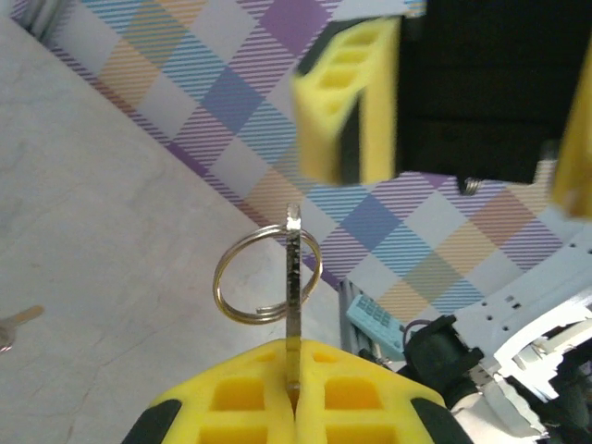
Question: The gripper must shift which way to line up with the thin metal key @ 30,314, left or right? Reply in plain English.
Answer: The side of the gripper that the thin metal key @ 30,314 is on is the left.

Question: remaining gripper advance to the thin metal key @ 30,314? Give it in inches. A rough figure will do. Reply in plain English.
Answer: The thin metal key @ 30,314 lies ahead of the gripper tips, along the gripper axis, by 5 in.

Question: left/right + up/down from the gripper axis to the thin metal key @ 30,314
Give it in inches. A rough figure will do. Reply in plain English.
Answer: To center the thin metal key @ 30,314 on the tool axis, the gripper moves 7 in to the left and 4 in down.

